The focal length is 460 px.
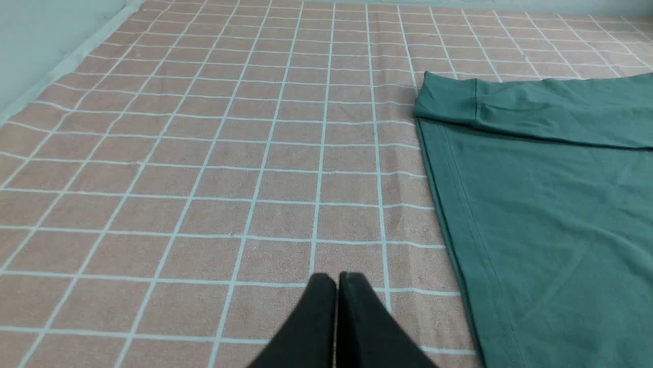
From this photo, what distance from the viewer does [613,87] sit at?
49.5 cm

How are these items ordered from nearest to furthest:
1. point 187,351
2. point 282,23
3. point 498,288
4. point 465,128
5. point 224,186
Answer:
point 187,351 → point 498,288 → point 224,186 → point 465,128 → point 282,23

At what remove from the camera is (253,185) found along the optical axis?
0.357 metres

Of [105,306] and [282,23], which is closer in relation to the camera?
[105,306]

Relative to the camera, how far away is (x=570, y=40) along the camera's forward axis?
0.613 m

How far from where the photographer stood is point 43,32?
0.528 m

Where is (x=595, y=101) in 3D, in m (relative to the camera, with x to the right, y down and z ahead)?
(0.269, -0.089, 0.467)

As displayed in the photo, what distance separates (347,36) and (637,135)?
34.8 centimetres

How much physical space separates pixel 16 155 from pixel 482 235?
36.9 centimetres

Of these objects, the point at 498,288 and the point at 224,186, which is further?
the point at 224,186

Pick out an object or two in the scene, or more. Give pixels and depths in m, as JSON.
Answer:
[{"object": "hem", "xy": [449, 204], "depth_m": 0.344}]

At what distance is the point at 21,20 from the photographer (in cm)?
49.8

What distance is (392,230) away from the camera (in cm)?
32.2

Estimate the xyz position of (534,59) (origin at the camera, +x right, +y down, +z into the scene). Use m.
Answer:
(0.250, -0.159, 0.562)

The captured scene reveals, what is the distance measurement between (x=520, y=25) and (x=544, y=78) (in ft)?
0.563

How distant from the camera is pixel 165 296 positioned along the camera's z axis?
275 mm

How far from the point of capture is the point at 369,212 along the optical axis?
13.25 inches

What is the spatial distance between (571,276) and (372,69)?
317 millimetres
